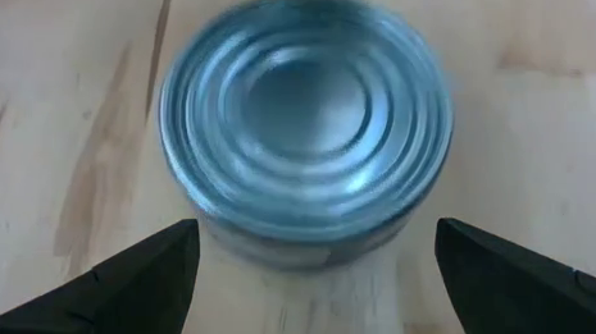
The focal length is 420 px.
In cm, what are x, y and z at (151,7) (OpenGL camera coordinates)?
(-6.1, 6.7, -16.9)

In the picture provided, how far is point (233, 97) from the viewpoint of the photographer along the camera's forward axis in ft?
0.362

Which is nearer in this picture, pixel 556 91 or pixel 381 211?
pixel 381 211

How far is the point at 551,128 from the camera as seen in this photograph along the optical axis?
149 mm

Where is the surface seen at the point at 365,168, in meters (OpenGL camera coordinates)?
(0.017, 0.000, -0.104)

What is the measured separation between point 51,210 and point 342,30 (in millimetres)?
108

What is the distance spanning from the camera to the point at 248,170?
103mm

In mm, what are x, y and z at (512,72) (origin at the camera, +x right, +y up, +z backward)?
(81, 36, -159)

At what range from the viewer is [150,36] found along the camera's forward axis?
0.532 ft

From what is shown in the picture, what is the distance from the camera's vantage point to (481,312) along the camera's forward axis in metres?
0.089

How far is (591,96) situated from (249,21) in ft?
0.423

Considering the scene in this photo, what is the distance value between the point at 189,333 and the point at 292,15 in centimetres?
9.6

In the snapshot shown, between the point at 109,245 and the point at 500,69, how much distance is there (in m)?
0.153

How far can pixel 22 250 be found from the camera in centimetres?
12.6

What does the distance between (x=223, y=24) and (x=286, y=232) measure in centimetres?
6.3

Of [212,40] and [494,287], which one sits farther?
[212,40]

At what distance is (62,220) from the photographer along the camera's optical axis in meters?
0.130

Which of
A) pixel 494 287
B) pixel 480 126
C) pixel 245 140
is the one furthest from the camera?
pixel 480 126

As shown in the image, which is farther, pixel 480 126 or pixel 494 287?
pixel 480 126

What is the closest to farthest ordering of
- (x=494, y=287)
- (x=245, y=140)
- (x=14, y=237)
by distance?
(x=494, y=287)
(x=245, y=140)
(x=14, y=237)

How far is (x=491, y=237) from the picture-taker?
0.095m

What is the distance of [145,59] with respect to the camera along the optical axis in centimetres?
15.7

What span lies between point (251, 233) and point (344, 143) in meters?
0.032
